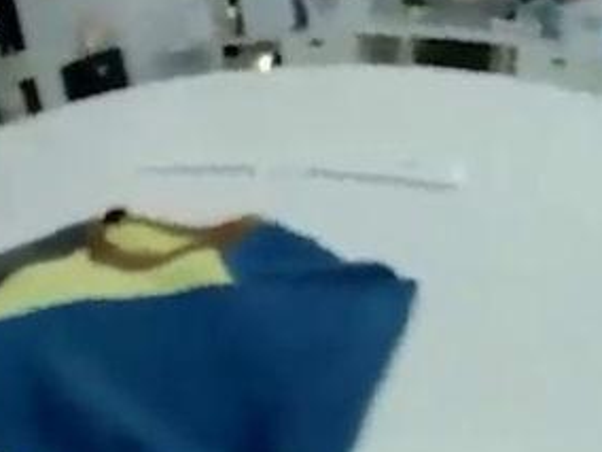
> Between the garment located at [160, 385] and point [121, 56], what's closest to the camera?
garment located at [160, 385]
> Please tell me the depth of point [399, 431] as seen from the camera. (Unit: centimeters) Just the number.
15
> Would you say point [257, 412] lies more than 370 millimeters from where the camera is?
No.
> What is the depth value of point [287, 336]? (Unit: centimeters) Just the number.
19
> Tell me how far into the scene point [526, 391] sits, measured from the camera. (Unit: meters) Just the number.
0.15
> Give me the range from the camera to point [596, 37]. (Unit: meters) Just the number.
1.72
